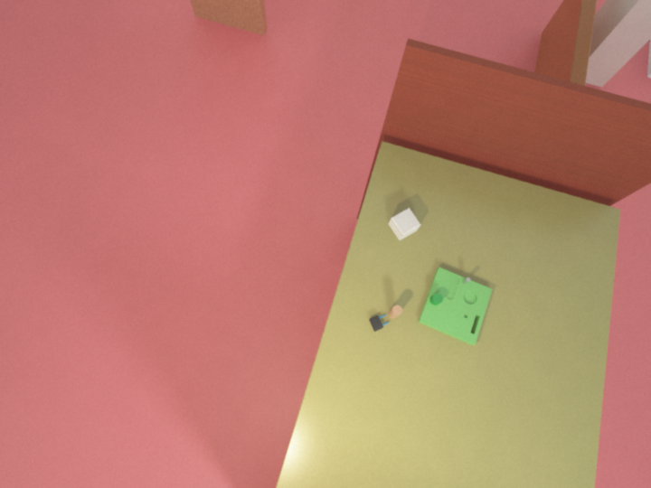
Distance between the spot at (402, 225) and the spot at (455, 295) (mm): 219 millimetres
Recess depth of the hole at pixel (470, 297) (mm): 7 millimetres
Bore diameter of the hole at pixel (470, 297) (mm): 34 millimetres
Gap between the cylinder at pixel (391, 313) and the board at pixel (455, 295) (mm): 54 millimetres
